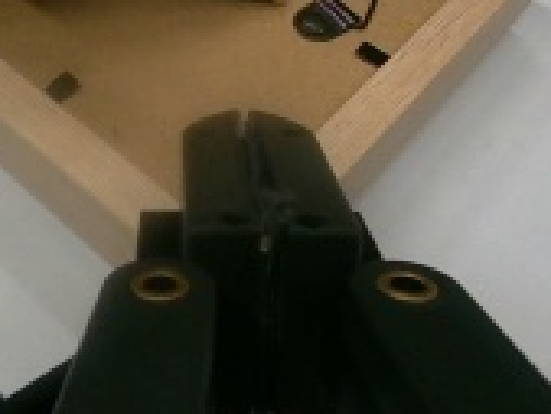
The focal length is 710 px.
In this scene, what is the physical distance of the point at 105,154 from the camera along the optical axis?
11.0 centimetres

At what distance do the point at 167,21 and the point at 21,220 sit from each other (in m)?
0.051

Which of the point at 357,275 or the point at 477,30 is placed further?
the point at 477,30

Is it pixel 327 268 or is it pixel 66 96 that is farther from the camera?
pixel 66 96

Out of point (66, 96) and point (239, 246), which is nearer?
point (239, 246)

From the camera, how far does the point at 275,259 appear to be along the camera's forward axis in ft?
0.252

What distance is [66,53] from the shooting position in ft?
0.429

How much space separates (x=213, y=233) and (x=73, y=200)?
0.183 feet

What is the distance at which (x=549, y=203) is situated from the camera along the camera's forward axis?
0.162 meters

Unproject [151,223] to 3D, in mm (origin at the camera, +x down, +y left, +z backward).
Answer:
(2, 15, -86)

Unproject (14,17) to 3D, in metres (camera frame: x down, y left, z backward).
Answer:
(-0.038, 0.052, -0.134)

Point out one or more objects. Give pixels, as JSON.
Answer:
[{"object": "small metal hanger", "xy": [330, 11]}]

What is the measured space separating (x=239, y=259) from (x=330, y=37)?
0.077m

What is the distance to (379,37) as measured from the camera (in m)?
0.143

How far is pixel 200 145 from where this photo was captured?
9.4 centimetres

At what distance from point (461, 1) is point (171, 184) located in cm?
7.8

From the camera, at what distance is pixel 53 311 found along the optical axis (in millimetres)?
133

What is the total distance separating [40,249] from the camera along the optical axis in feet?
0.455
